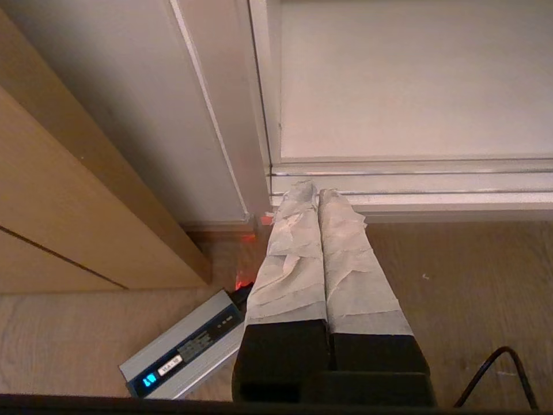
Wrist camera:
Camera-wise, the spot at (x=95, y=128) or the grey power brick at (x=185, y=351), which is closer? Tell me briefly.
The spot at (x=95, y=128) is in front.
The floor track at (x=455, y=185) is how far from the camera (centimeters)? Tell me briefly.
That's 67.8 cm.
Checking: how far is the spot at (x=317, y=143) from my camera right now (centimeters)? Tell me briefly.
70.5 cm.
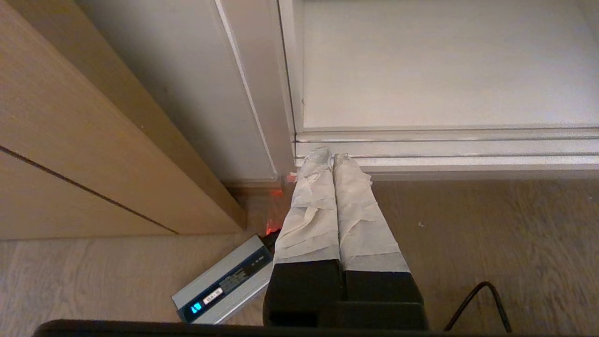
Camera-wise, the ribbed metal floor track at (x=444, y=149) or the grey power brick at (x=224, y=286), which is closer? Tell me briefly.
The grey power brick is in front.
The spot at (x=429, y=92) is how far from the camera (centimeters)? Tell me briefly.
That's 73.1 cm.
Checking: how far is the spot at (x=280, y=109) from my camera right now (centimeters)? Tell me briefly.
47.5 cm.
